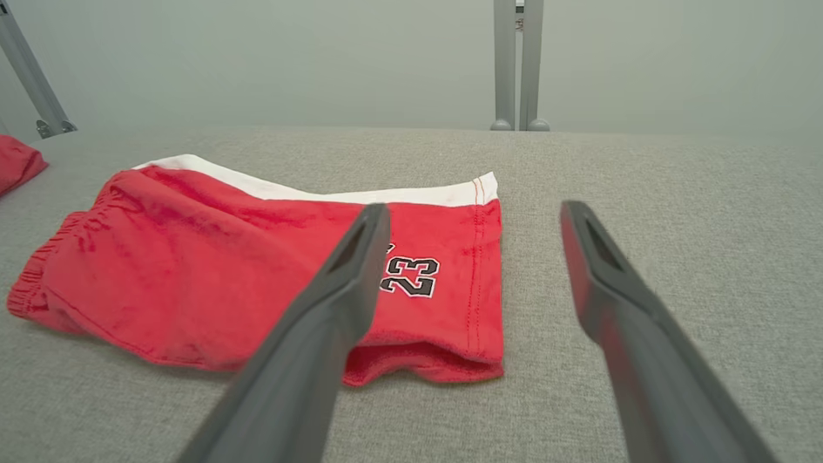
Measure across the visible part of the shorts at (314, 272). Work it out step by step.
Actual size ~ 29.4 cm
Endpoints: (32, 256), (501, 284)
Size in pixels = sqrt((501 - 32)**2 + (284 - 256)**2) = 470 px
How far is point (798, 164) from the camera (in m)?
0.391
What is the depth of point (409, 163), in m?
0.408
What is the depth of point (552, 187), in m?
0.361
